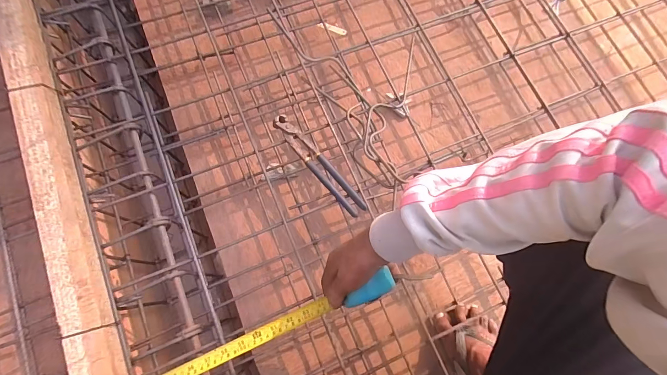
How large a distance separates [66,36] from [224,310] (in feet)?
2.554

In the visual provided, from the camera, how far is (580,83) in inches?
32.43

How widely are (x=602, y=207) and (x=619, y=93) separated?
0.887 m

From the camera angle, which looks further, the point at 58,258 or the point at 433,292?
the point at 433,292

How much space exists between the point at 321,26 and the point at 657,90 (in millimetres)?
837

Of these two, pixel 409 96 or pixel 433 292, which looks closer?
pixel 433 292

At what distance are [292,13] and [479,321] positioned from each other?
2.677ft

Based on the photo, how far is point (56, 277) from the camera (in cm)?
50.6

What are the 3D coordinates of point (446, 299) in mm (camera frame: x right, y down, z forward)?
(235, 233, 679)

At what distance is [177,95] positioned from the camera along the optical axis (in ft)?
2.412

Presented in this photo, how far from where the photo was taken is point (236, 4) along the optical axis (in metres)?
0.805

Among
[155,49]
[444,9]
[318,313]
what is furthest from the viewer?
[444,9]

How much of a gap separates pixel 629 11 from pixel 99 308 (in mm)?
1398

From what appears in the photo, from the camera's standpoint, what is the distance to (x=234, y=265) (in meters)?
0.657

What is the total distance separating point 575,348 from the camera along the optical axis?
0.305 metres

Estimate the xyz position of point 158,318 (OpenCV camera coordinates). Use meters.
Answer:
(-0.371, 0.278, 0.692)

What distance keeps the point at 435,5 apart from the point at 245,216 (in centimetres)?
72.3

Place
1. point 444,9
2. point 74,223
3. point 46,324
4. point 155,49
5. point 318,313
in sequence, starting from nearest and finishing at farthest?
point 318,313 → point 74,223 → point 46,324 → point 155,49 → point 444,9

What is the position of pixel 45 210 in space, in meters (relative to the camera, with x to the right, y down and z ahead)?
(-0.469, 0.038, 0.531)

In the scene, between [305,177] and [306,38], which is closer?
[305,177]

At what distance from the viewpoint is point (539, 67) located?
83.9 cm

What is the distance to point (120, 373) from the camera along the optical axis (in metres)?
0.491

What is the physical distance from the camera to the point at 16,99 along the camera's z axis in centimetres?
57.3
